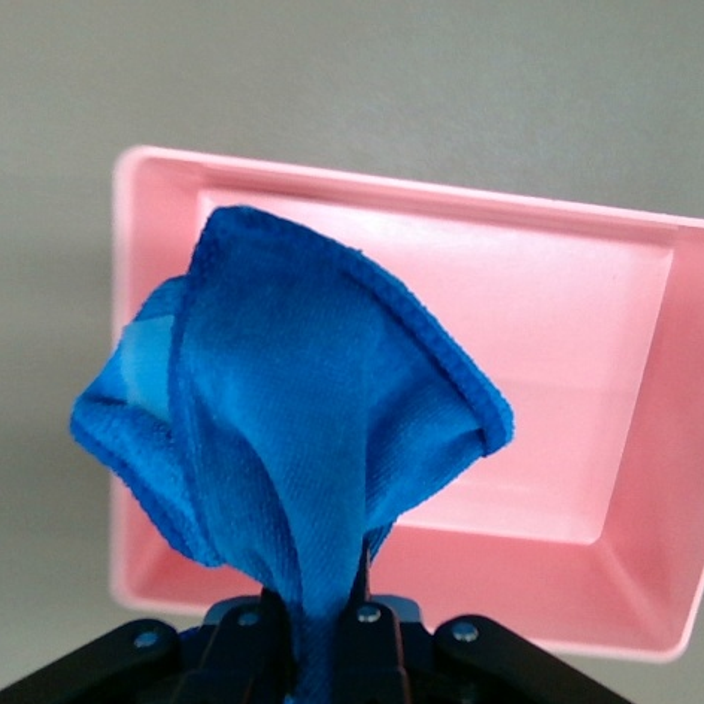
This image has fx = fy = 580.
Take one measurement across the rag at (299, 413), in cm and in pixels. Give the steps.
True size ≈ 9.2 cm
Edges: (198, 561), (394, 277)
Apparent size = √((394 − 198)² + (561 − 277)²) = 345 px
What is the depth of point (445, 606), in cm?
34.4
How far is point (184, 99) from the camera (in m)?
0.335
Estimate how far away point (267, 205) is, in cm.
35.2
